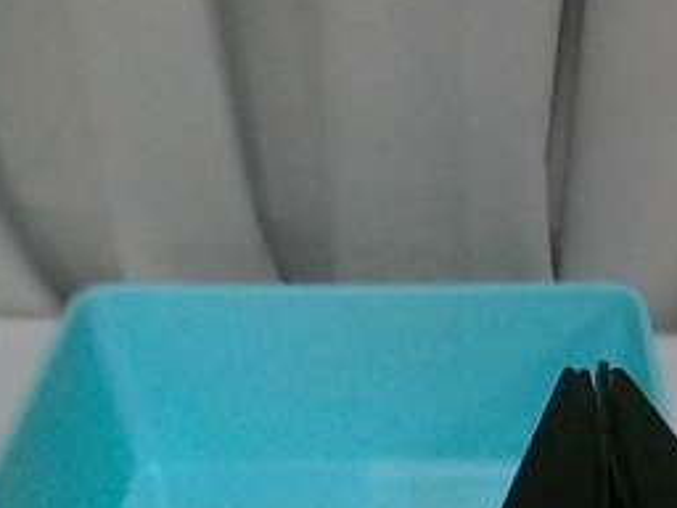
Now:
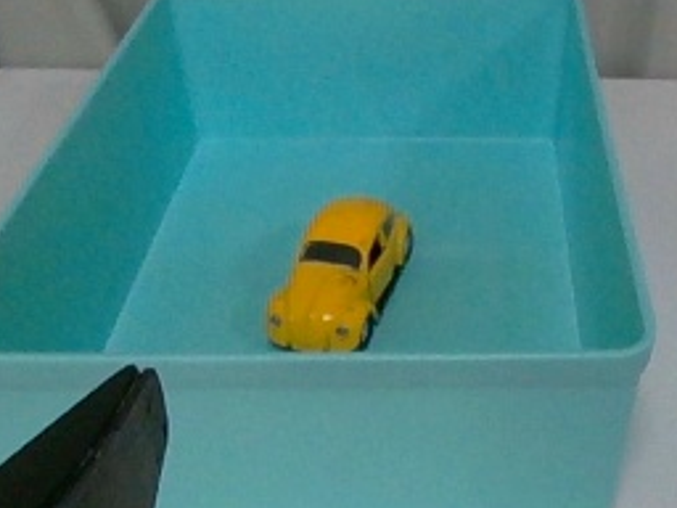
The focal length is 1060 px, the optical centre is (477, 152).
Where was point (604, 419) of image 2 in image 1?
out of view
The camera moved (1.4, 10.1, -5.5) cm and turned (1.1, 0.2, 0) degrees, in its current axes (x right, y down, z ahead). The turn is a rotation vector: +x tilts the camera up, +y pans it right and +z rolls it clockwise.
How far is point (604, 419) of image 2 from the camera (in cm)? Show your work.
Match in image 1: out of view, so can't triangulate
Depth: about 33.1 cm
